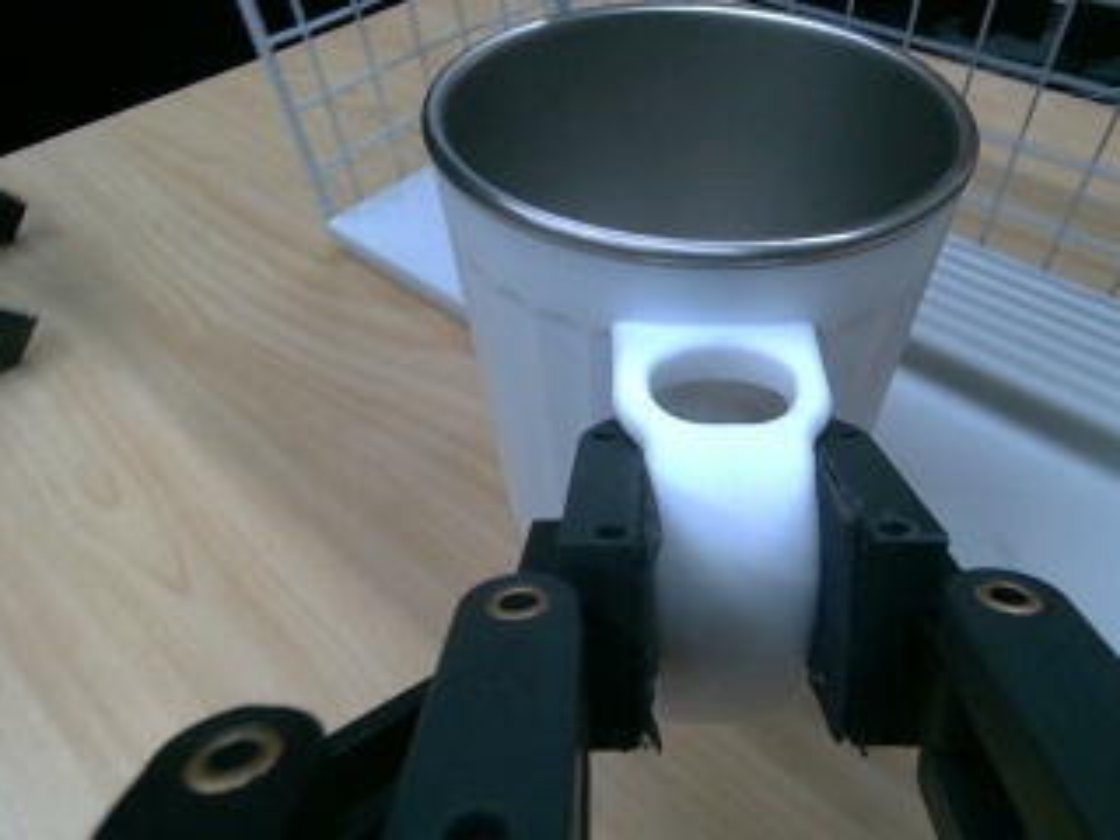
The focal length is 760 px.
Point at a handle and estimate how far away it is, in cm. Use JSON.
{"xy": [743, 586], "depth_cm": 8.2}
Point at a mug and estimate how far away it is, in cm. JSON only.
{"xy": [726, 306], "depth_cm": 9.8}
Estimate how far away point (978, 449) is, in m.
0.240
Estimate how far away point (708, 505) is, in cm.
8.2
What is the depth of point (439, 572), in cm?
23.2
